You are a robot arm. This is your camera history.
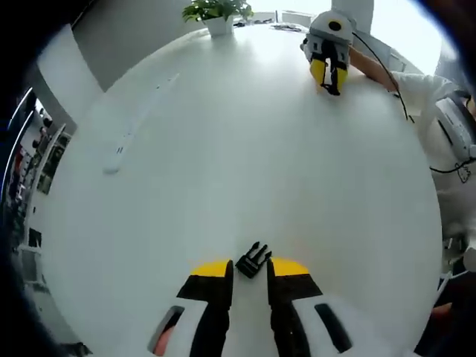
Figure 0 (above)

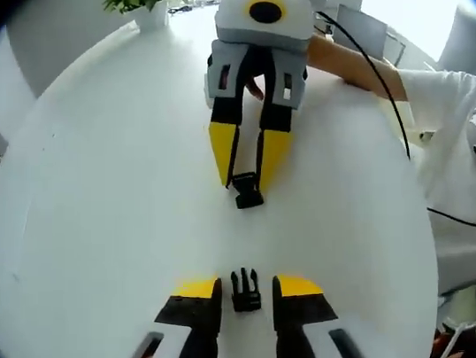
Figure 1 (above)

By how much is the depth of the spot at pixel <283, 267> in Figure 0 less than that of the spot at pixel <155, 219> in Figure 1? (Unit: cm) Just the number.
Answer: 5.6
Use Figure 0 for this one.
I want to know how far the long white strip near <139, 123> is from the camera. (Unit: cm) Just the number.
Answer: 23.9
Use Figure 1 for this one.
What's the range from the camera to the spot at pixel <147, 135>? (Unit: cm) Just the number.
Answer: 19.7
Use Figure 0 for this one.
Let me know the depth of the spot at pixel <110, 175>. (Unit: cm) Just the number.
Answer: 19.5
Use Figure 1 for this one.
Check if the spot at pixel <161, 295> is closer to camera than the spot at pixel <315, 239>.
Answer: Yes
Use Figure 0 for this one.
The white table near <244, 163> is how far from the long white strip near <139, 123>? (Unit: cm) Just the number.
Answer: 23.8
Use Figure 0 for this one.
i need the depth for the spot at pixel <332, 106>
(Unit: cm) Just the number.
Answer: 20.9
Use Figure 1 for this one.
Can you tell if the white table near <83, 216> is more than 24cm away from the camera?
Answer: No
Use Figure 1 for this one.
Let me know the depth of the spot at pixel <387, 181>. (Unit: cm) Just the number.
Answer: 16.3
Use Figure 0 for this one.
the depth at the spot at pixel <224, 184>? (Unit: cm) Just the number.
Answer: 16.8
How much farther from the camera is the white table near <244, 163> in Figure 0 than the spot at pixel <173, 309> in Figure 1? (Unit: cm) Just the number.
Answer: 11.0
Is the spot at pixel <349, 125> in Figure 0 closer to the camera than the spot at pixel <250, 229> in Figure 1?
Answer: No
